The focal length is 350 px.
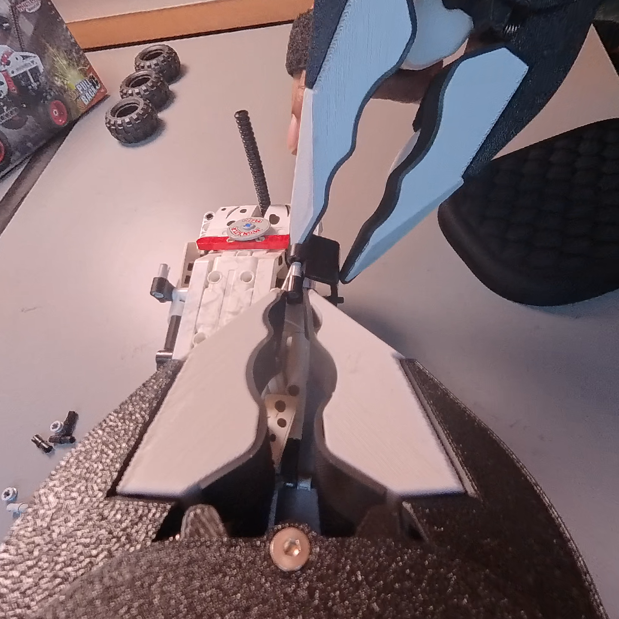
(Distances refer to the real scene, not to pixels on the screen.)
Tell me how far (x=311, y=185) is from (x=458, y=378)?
14.5 cm

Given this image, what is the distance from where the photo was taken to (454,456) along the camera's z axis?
0.070 meters

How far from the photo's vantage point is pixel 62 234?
334 millimetres

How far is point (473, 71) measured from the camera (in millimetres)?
133

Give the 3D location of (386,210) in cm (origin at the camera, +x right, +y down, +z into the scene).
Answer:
(3.3, -4.2, 15.1)

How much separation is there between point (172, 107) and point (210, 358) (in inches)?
17.20

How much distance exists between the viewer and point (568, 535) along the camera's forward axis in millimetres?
158

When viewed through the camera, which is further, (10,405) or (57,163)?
(57,163)

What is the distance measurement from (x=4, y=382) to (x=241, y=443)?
28.5 centimetres

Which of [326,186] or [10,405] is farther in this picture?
[10,405]

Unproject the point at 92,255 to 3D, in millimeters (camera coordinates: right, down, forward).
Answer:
(-198, -48, 313)

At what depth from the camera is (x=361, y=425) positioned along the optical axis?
76mm

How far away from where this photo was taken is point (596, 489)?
17.2 centimetres

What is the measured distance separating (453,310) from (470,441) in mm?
175

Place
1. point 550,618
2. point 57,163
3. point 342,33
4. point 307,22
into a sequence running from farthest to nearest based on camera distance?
point 57,163 > point 307,22 > point 342,33 > point 550,618

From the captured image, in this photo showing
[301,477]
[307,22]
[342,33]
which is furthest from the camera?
[301,477]

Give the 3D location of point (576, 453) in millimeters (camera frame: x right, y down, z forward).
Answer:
(140, 76, 181)

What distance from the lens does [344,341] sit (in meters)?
0.104

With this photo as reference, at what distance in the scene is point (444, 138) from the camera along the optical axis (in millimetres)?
141

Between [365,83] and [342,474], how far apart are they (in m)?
0.134

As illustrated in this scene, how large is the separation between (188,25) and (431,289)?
1.717 ft

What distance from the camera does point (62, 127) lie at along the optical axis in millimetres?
428

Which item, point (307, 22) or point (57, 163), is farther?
point (57, 163)
